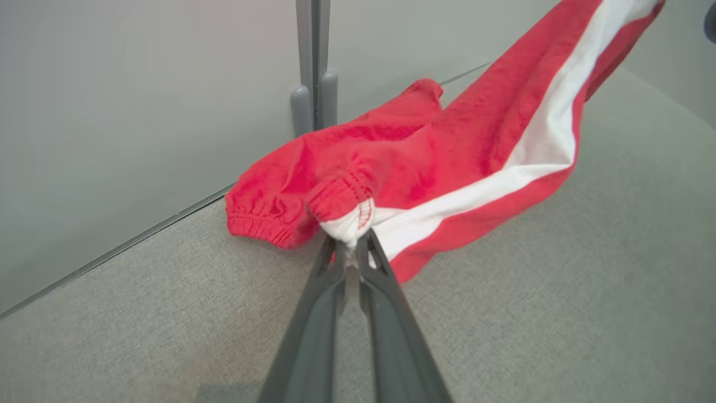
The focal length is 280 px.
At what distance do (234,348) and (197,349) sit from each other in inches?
1.02

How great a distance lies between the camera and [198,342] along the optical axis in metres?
0.195

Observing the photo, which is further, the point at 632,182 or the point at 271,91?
the point at 271,91

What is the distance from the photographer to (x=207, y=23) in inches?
12.67

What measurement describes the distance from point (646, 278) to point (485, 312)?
0.637 ft

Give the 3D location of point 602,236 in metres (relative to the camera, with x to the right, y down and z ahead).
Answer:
(0.260, 0.045, 0.278)

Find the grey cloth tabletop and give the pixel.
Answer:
(168, 336)

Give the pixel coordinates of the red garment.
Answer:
(448, 145)

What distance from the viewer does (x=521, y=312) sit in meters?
0.221

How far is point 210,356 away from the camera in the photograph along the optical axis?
190 millimetres

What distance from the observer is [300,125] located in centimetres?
56.5

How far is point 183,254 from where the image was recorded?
0.233 meters

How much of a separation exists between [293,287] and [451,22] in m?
0.684

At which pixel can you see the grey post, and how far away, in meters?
(314,61), 0.479 meters

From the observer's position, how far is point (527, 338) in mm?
210

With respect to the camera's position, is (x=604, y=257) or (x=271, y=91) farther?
(x=271, y=91)

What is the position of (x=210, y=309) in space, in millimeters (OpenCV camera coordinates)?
(-109, 89, 209)

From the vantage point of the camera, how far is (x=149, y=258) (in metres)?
0.227

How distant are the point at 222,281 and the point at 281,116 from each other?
0.369m

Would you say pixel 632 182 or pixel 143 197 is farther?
pixel 143 197
